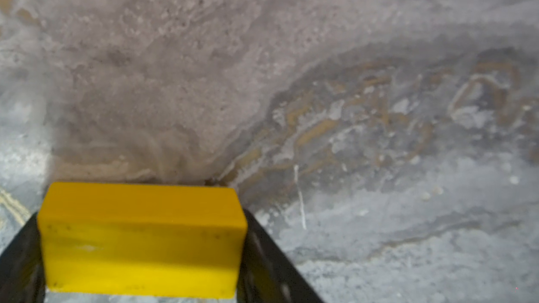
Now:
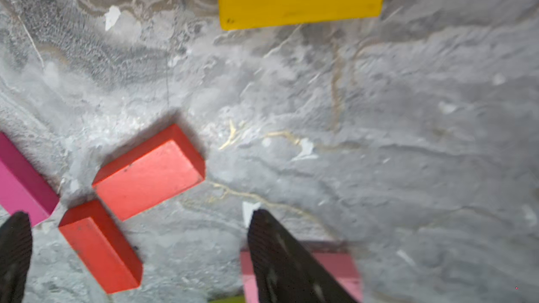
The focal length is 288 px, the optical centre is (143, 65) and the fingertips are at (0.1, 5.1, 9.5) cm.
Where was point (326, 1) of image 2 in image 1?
[175, 282]
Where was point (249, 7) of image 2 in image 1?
[80, 274]
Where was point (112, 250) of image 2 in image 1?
out of view
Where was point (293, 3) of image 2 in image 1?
[135, 277]
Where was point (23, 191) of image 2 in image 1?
out of view
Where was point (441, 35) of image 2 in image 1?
[302, 268]
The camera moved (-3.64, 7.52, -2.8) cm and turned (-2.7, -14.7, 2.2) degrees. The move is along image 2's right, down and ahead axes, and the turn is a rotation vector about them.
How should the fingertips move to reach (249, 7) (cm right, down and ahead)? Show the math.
Same point in image 1: (80, 274)
Lens distortion: small
Without the rotation = (80, 274) rotated by (2.7, 14.7, -2.2) degrees = (163, 251)
Disparity in y = 251 - 7 = 244 px
Pixels from centre = 251 - 65 = 186 px
Depth = (focal length * move down - pixels from centre * move ahead) / disparity = (288 * 7.52 - 186 * (-2.8)) / 244 = (2165.76 - (-520.8)) / 244 = 2686.56 / 244 = 11.0 cm
Right of the camera = (x - centre x) * depth / focal length = (249 - 143) * 11.0 / 288 = 4.0 cm
Down from the camera = (y - centre y) * depth / focal length = (7 - 65) * 11.0 / 288 = -2.2 cm
Offset = (right, down, depth) - fingertips = (4.0, -2.2, 11.0) - (0.1, 5.1, 9.5) = (3.9, -7.3, 1.5) cm
Is that point where the fingertips would close? no
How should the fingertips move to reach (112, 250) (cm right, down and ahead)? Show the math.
Same point in image 1: out of view, so can't triangulate
Depth: about 18.3 cm
Right of the camera: about -1.9 cm
Down from the camera: about 11.0 cm
Offset = (right, down, depth) - fingertips = (-1.9, 11.0, 18.3) - (0.1, 5.1, 9.5) = (-2.0, 5.9, 8.8) cm
Is that point where the fingertips would close? no
